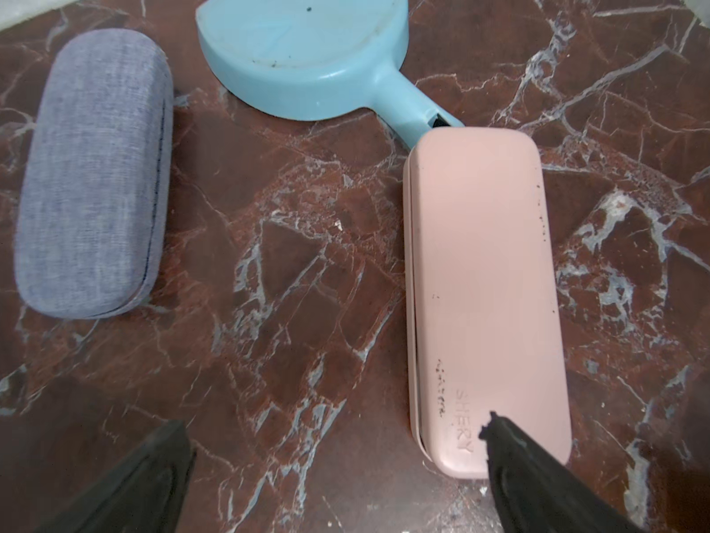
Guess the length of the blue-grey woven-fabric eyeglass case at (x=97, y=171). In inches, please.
6.2 inches

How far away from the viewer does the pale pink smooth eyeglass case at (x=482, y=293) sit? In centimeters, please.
14.7 centimeters

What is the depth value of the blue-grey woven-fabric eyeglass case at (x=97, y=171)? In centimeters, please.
15.0 centimeters

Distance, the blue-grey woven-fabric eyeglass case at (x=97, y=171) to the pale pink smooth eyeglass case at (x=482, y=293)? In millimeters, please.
200 millimeters

